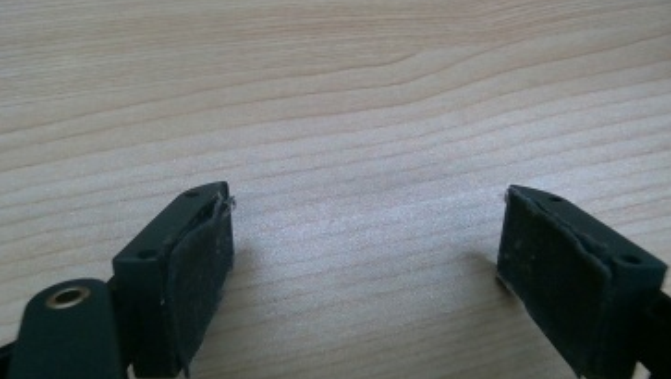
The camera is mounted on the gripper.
Say the depth of point (x=575, y=315). Answer: 70mm
Say the depth of point (x=398, y=315). Answer: 100mm
Say the depth of point (x=8, y=230). Answer: 107mm
Say the depth of point (x=378, y=337). Answer: 97mm
Say the depth of point (x=174, y=34). Answer: 146mm
Say the depth of point (x=248, y=34). Answer: 147mm
the depth at point (x=590, y=226)? Answer: 72mm
